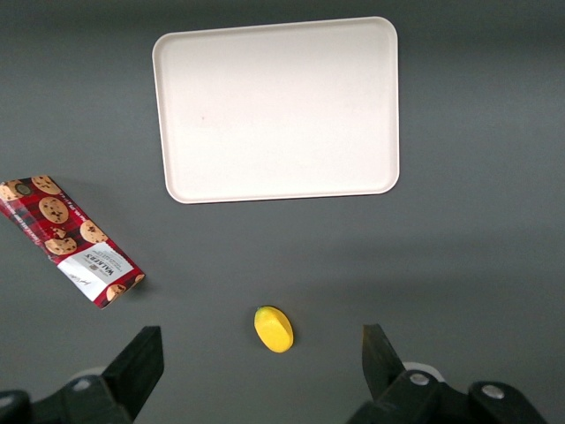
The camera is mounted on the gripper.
Along the viewing direction, how far away is point [296, 301]? No need to be exact. Use a full sentence.
Seen from the camera, point [296, 301] lies at a depth of 592 millimeters.
please estimate depth for point [128, 384]
No need to be exact. Use a full sentence.
The depth at point [128, 384] is 117 millimeters.
Can you tell how far the lemon at [274, 329] is from the camera? No need to be exact. Use a full sentence.
The camera sees the lemon at [274, 329] at a depth of 557 millimeters.
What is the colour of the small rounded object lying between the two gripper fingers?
The small rounded object is yellow.
depth of the box at [66, 239]
No need to be exact. Use a full sentence.
Measured from the camera, the box at [66, 239] is 536 millimeters away.
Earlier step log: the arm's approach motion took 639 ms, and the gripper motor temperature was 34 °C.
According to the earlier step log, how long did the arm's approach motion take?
The arm's approach motion took 639 ms.
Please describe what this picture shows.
The picture shows a pale rectangular tray, a red package printed with cookies and a small yellow lemon-like object on a dark grey surface, with two black gripper fingers at the lower edge.
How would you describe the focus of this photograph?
Generally sharp and clear.
